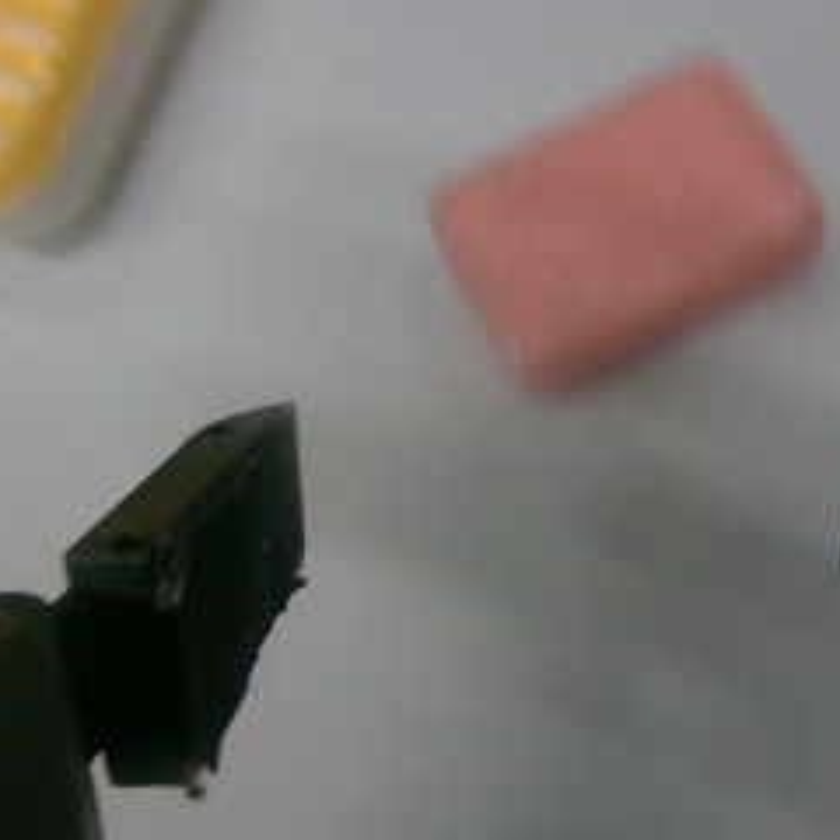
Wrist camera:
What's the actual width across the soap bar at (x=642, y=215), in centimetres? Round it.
5
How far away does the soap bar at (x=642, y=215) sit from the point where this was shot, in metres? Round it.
0.16
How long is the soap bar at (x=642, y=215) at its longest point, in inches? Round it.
3
